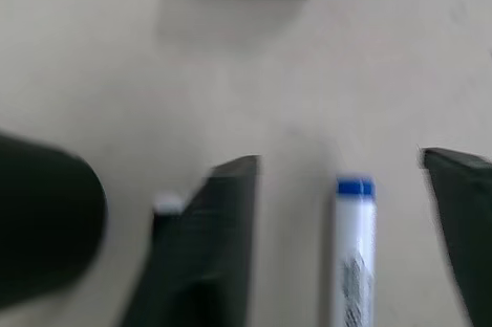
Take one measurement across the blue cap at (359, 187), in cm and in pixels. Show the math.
Physical span ≈ 1.3 cm
Edges: (337, 187), (373, 187)
Span in pixels = 373 - 337 = 36 px
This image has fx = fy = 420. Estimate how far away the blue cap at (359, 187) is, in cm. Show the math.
Depth = focal length × physical span / span in pixels = 420 × 1.3 / 36 = 15.2 cm
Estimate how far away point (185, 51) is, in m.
0.172
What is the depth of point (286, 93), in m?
0.165
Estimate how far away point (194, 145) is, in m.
0.164
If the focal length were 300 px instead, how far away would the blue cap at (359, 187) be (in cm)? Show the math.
Depth = focal length × physical span / span in pixels = 300 × 1.3 / 36 = 10.8 cm
